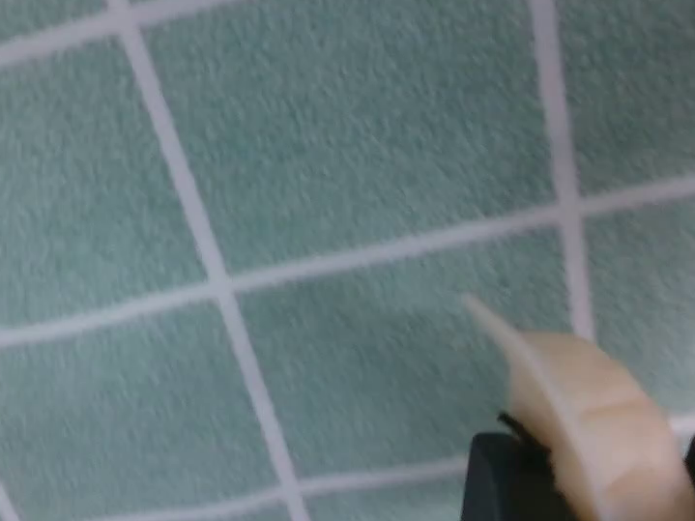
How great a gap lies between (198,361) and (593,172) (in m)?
0.060

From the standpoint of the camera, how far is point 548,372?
108 millimetres

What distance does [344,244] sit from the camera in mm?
118

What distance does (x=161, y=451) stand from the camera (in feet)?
0.434

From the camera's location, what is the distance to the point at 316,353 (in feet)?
0.412

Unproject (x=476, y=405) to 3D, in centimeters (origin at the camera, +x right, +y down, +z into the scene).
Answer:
(1.9, 2.1, 13.0)

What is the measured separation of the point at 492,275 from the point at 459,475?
0.112ft

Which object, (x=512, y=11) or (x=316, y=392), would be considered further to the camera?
(x=316, y=392)

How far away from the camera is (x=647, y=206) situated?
11.7 cm

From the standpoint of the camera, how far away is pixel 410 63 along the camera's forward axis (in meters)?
0.109

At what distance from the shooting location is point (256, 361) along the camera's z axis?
0.126 meters

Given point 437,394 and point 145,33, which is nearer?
point 145,33

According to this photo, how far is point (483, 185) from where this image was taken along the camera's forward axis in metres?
0.115

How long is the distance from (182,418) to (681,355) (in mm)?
72

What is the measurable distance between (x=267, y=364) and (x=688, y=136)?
6.3cm

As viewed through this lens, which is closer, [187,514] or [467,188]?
[467,188]

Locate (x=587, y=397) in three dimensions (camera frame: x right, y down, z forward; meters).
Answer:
(0.027, 0.016, 0.103)

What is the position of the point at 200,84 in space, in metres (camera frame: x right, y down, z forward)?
(-0.018, -0.022, 0.109)

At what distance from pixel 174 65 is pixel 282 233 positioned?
0.086 feet

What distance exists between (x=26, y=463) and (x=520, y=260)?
8.1cm

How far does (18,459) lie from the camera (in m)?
0.133
